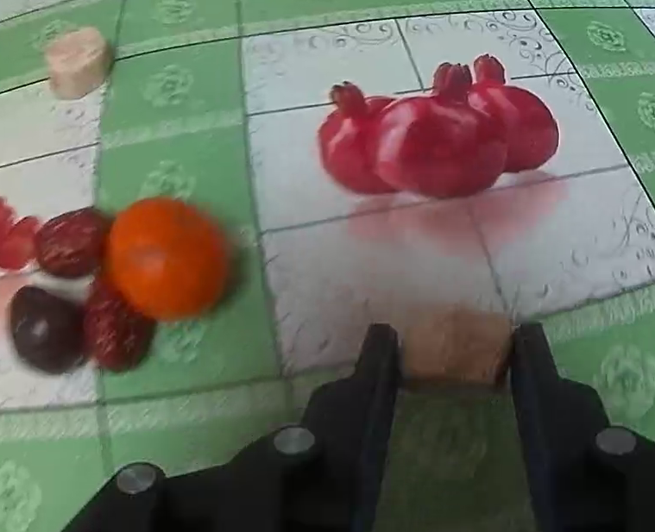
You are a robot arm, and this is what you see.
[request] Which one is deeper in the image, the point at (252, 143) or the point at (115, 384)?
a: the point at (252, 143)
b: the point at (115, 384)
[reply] a
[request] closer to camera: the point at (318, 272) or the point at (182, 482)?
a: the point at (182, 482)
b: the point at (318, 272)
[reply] a
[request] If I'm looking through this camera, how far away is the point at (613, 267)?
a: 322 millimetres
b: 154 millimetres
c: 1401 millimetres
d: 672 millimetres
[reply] b
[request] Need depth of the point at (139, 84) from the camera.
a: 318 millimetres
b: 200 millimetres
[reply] b
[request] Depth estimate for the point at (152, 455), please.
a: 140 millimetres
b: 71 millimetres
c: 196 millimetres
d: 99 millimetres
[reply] a
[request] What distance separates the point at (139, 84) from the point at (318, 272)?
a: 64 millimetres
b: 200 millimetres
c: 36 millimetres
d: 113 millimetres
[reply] d
